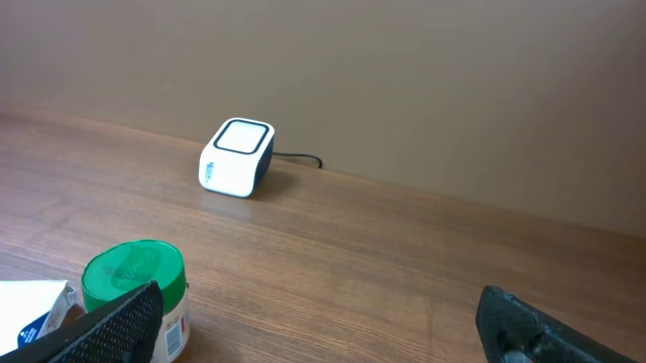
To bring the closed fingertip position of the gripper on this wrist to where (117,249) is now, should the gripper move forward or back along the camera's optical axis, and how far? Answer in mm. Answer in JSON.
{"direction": "forward", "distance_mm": 149}

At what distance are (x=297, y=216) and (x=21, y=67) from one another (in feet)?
2.355

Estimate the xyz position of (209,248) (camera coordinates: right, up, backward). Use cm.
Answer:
(-13.1, -8.1, -39.0)

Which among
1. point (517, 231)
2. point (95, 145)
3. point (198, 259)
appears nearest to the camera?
point (198, 259)

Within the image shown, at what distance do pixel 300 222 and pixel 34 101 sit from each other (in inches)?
28.09

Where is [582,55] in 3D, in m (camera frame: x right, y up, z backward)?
(0.394, 0.186, -0.485)

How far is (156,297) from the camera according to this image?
9.2 centimetres

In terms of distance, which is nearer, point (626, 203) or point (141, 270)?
point (141, 270)

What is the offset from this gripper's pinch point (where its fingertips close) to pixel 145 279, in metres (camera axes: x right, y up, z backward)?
(-0.119, -0.033, -0.128)

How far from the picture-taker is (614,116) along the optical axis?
1.669 feet

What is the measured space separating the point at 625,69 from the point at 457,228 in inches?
13.31

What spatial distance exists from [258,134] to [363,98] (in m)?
0.196

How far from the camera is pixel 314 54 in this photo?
56.7 cm

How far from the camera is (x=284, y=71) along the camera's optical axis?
0.590 meters

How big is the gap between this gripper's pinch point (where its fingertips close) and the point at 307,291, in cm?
26.9

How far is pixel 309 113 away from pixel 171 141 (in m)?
0.294

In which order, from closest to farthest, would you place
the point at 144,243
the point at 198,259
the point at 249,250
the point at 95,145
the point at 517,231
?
the point at 144,243 < the point at 198,259 < the point at 249,250 < the point at 517,231 < the point at 95,145

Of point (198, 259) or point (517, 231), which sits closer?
point (198, 259)

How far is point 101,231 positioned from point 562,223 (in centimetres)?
72.5

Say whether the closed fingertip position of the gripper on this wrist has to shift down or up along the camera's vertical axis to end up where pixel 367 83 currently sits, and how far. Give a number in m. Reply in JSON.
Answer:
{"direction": "up", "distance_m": 0.204}

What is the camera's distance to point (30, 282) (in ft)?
0.906

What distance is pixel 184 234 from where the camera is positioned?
1.334 ft

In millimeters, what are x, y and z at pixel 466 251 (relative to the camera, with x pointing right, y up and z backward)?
(208, -101, -461)

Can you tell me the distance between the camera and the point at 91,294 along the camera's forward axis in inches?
8.09

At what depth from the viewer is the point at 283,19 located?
55.5cm

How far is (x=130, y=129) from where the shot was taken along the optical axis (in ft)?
2.277

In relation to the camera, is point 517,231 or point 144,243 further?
point 517,231
